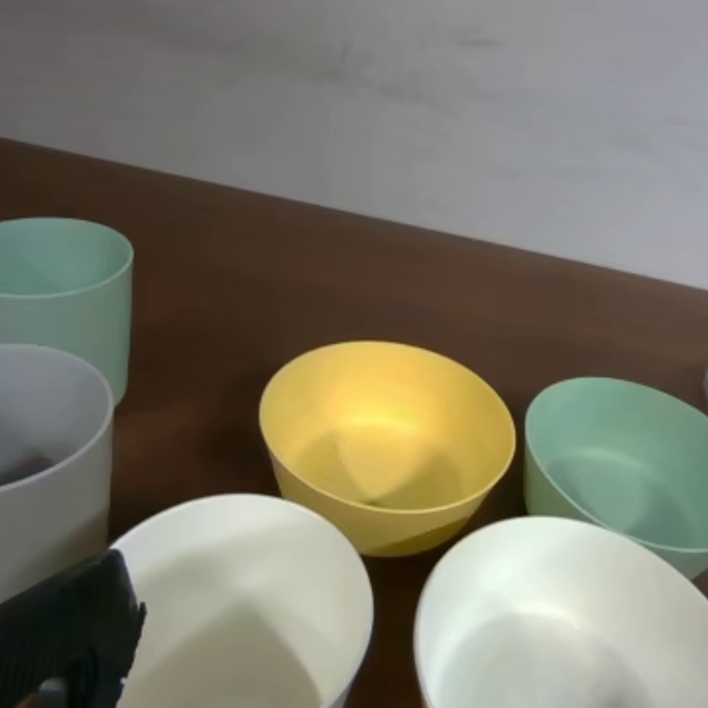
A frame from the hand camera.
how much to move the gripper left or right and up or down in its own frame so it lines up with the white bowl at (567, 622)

right by 51 mm, then down by 149 mm

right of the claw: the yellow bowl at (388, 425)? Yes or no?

no

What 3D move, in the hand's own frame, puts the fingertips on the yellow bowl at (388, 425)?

left by 34 mm, then down by 121 mm, then forward by 234 mm

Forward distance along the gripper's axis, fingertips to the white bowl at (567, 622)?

approx. 123 mm

